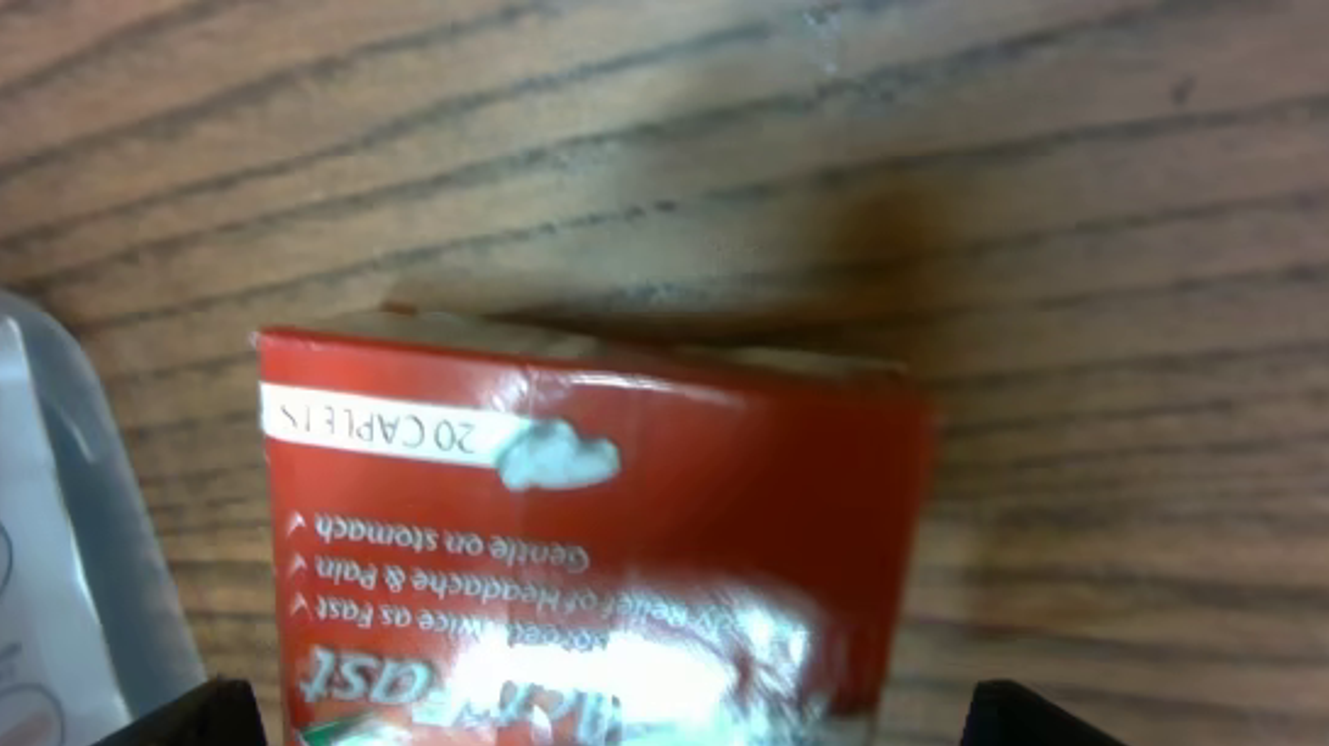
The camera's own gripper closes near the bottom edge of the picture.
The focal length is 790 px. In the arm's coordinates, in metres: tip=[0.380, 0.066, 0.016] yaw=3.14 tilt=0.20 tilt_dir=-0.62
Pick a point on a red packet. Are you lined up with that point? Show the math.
Red packet: at (593, 522)
Where the gripper would land: (598, 726)
Error right in the image ≈ 0.001 m
Error up in the image ≈ 0.029 m
Image right, in the arm's axes = (cos(yaw), sin(yaw)) = (cos(3.14), sin(3.14)) = (-1.000, 0.002)
Image up, in the arm's axes = (-sin(yaw), cos(yaw)) = (-0.002, -1.000)
Move = error right × image right + error up × image up = 0.001 × (-1.000, 0.002) + 0.029 × (-0.002, -1.000) = (-0.001, -0.029) m
Goal = tip + move = (0.380, 0.066) + (-0.001, -0.029) = (0.379, 0.037) m
Length of the move = √((-0.001)² + (-0.029)²) = 0.029 m
Lined up (within 0.02 m)? 0.029 ≥ 0.02, so no
